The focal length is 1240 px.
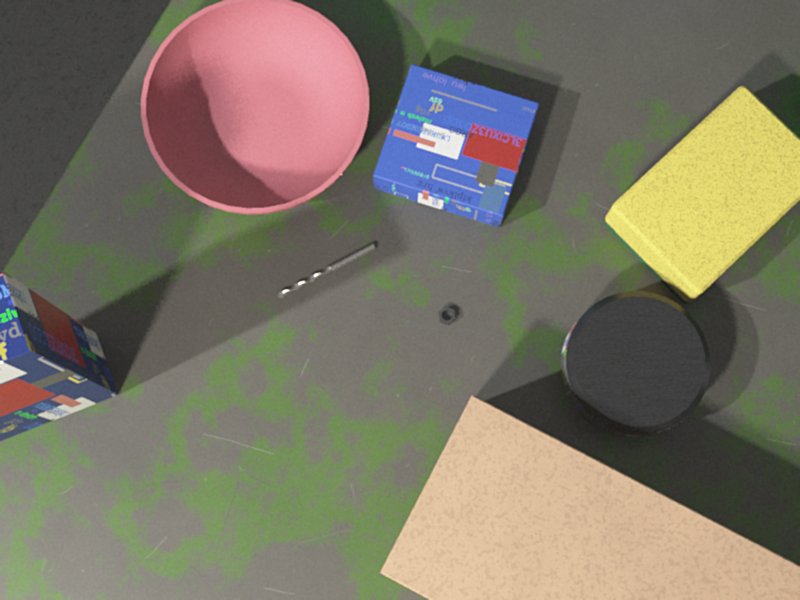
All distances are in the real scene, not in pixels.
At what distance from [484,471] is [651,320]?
140 mm

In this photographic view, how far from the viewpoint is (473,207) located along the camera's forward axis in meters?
0.753

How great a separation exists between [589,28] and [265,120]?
0.712 ft

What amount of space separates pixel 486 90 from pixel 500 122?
22 millimetres

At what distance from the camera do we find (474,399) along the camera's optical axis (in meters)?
0.688

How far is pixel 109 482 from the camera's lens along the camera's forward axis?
75.0 centimetres

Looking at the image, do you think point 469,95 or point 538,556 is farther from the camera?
point 469,95

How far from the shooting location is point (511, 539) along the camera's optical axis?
67.4cm

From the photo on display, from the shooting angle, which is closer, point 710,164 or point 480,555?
point 480,555

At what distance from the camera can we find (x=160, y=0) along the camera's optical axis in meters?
1.637

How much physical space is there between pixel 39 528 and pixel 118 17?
103.4 centimetres

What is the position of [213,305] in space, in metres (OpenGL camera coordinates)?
(-0.115, -0.003, -0.770)

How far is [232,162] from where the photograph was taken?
78.3cm

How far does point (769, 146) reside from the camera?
2.460ft

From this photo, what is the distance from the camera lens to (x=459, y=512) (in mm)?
677

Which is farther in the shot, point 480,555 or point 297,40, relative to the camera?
point 297,40

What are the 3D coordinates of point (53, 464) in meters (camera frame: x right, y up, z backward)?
(-0.209, -0.099, -0.752)

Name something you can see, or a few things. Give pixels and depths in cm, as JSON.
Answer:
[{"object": "box", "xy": [455, 145], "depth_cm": 76.0}, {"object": "bowl", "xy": [255, 105], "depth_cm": 79.0}]
